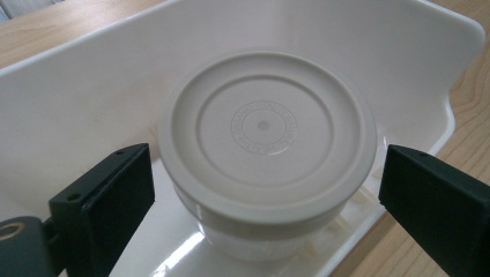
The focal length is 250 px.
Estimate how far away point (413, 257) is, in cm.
14.6
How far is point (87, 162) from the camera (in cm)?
15.5
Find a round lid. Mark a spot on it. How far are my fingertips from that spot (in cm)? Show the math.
Where the fingertips would meet: at (267, 152), depth: about 11.2 cm
Round lid: at (267, 133), depth: about 9.3 cm
Forward = object depth - fingertip depth = 9.3 - 11.2 = -1.9 cm
Right of the fingertips: about -0.2 cm
Down from the fingertips: about -0.8 cm
Straight-line distance = sqrt(forward^2 + right^2 + down^2) = sqrt((-1.9)^2 + (-0.2)^2 + (-0.8)^2) = 2.1 cm
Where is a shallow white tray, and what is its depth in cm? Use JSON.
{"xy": [83, 92], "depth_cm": 13.1}
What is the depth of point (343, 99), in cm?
9.5
